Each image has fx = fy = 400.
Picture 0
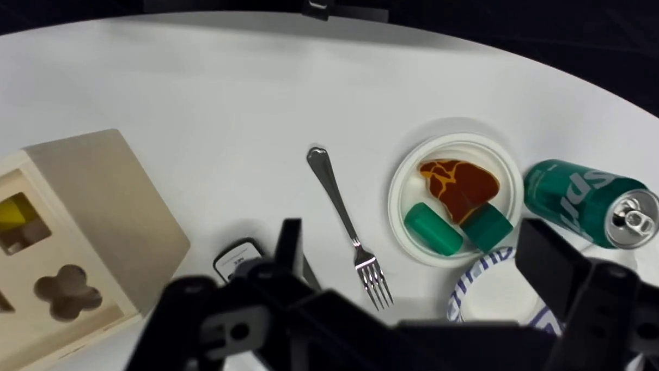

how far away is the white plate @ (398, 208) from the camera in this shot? 42.9 cm
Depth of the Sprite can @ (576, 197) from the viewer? 37.8 cm
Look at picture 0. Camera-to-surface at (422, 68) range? 40.8 cm
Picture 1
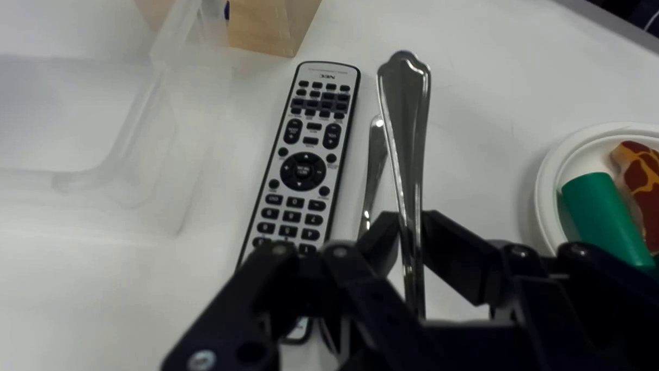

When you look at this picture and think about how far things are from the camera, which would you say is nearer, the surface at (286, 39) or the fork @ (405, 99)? The fork @ (405, 99)
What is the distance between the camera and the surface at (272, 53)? 33.7 cm
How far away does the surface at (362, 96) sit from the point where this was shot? 31.2 cm
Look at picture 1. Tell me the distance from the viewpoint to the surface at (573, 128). 29.6 cm
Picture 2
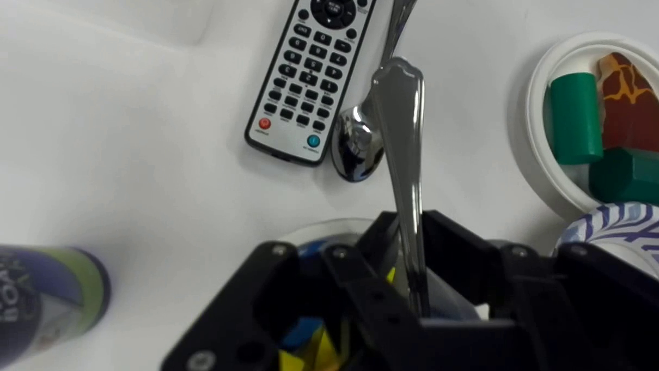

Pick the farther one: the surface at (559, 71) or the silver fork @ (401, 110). The surface at (559, 71)
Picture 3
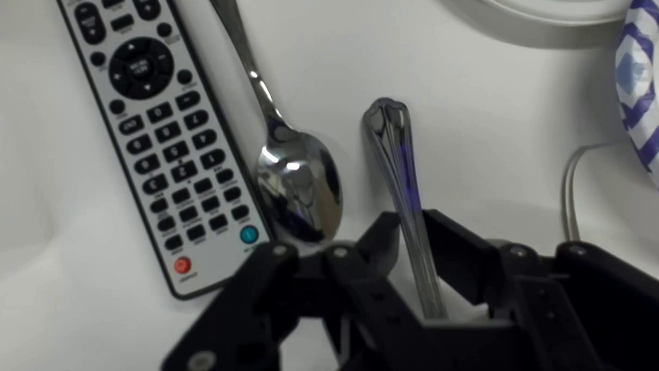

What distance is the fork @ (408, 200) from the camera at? 16.2 cm
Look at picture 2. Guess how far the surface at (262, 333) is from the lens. 8.6 cm
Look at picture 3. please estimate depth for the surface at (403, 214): 16.1 cm
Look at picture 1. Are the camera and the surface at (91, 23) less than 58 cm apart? Yep
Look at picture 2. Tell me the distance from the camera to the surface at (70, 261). 19.3 cm
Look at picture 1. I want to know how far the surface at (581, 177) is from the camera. 24.6 cm
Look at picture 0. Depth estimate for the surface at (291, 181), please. 42.2 cm
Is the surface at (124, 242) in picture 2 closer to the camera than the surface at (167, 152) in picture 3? Nope
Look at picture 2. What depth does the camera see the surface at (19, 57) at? 24.0 cm
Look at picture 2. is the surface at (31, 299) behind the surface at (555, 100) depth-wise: Nope
